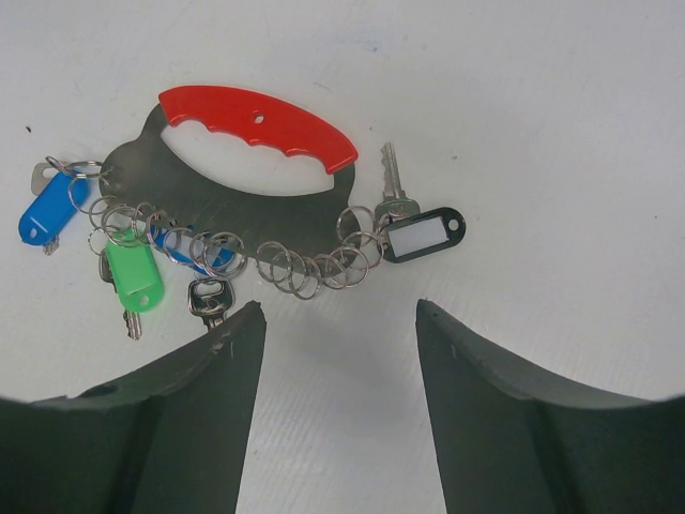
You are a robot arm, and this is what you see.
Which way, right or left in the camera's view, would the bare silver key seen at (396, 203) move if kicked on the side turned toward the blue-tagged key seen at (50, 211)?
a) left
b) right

b) right

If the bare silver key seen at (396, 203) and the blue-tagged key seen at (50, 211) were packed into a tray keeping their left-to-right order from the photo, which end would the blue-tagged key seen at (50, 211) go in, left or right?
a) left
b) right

a) left

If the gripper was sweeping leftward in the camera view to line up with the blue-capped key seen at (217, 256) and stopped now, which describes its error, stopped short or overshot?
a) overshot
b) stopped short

b) stopped short

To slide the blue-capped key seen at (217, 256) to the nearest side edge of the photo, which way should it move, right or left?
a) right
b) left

b) left

